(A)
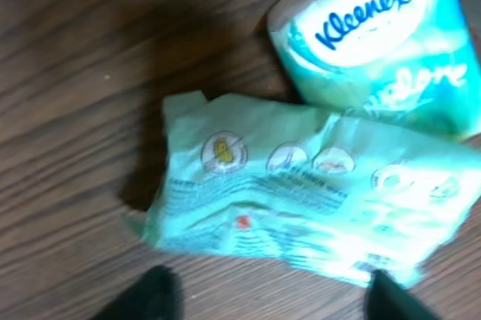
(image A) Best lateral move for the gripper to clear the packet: left.
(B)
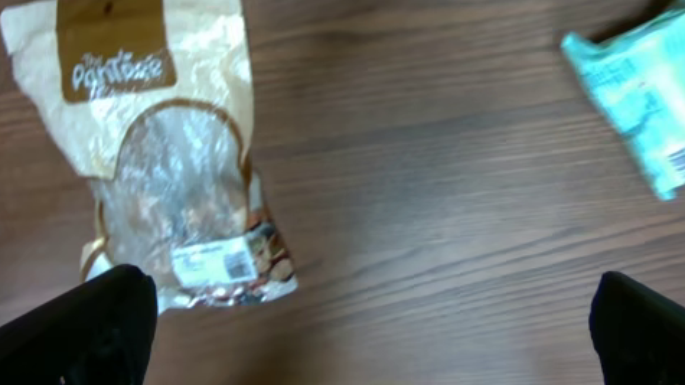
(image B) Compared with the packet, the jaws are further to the right in the image.
